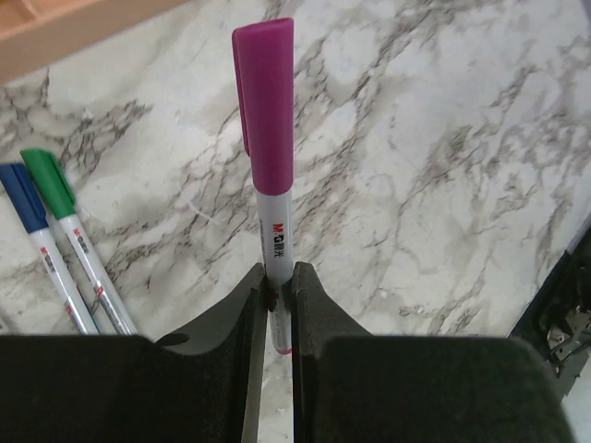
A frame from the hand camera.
Is it correct to say that the magenta cap seen at (261, 45) sits nearer to the camera than the green cap seen at (42, 163)?
Answer: yes
Camera's view: is leftward or rightward the way to push the magenta cap seen at (261, 45) so it ends up touching the green cap seen at (42, 163)?
Answer: leftward
Which direction of camera yaw, right or left, would bring the blue cap seen at (15, 177) closer to the middle of the image?
Answer: left
In the image, which direction should the green cap seen at (42, 163) be nudged to increase its distance from the magenta cap seen at (261, 45), left or right?
Answer: left
